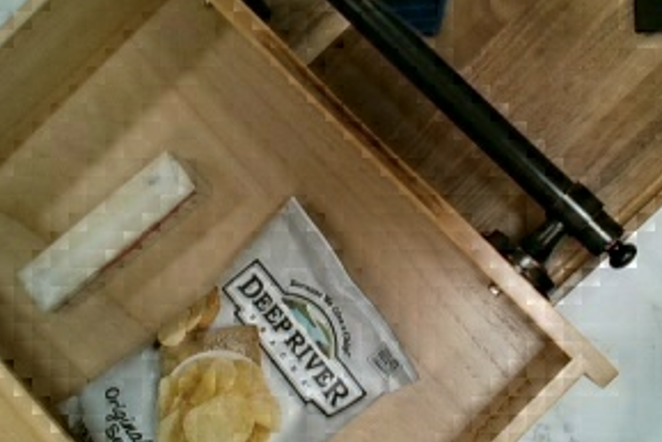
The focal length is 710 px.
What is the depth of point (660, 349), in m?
0.446
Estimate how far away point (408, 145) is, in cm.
45.7
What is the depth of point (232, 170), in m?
0.450
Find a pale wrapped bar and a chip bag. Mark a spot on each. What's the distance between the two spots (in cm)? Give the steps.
Pale wrapped bar: at (111, 232), depth ≈ 41.4 cm
Chip bag: at (269, 374), depth ≈ 39.7 cm
Difference in the image plane ≈ 12.4 cm
Depth difference = 41.4 - 39.7 = 1.7 cm
Distance = √(difference in the image plane² + depth difference²) = √(12.4² + 1.7²) = 12.5 cm
